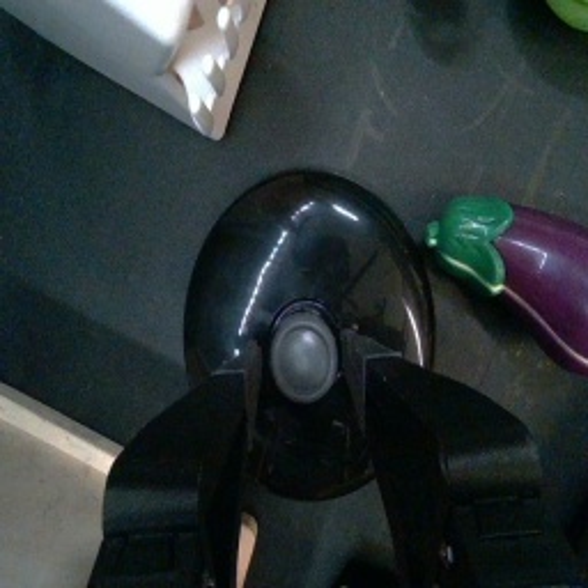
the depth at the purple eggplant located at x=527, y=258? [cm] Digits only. 12.8
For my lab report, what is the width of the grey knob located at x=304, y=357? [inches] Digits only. 1.0
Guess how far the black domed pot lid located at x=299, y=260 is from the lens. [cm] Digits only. 15.0
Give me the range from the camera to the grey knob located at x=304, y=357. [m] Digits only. 0.140
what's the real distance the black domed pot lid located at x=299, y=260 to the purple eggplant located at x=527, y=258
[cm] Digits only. 8.4
